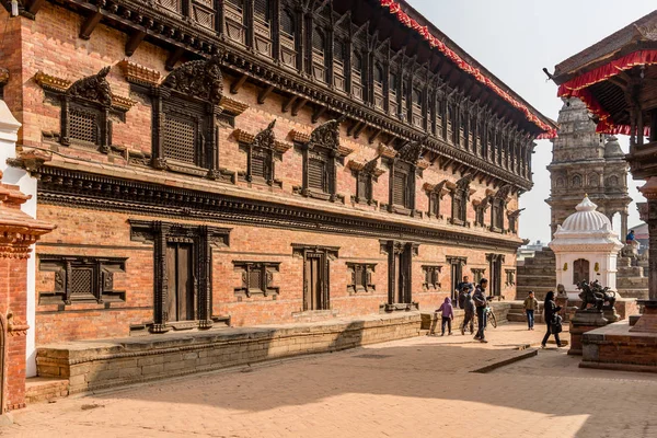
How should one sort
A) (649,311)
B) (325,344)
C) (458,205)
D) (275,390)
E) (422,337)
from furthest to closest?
(458,205)
(422,337)
(325,344)
(649,311)
(275,390)

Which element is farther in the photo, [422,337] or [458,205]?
[458,205]

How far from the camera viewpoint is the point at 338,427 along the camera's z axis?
927 centimetres

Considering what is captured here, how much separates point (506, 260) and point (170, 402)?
94.6 ft

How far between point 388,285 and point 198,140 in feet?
35.9

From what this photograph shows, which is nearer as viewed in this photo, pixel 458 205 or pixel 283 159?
pixel 283 159

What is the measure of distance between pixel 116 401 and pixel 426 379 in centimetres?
588

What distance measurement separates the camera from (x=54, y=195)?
41.0 feet

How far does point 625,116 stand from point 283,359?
478 inches

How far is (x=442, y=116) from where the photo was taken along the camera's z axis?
28953 millimetres

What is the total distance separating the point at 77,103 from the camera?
13.3 metres

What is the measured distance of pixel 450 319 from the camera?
75.5 feet

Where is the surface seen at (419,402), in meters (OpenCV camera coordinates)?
(1.48, 2.96, 10.98)

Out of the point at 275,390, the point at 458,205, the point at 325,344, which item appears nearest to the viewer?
the point at 275,390

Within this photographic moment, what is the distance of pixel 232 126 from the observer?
17328mm

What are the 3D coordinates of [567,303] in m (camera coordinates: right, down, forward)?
(11.07, 3.93, 31.48)

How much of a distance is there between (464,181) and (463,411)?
21775 millimetres

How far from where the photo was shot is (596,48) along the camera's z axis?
51.9 ft

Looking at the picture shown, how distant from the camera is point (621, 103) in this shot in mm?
19141

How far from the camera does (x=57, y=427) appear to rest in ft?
30.6

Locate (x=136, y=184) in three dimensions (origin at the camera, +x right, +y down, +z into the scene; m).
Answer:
(-3.97, -0.71, 14.06)

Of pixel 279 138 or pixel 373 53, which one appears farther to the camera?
pixel 373 53

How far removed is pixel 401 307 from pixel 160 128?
1318cm
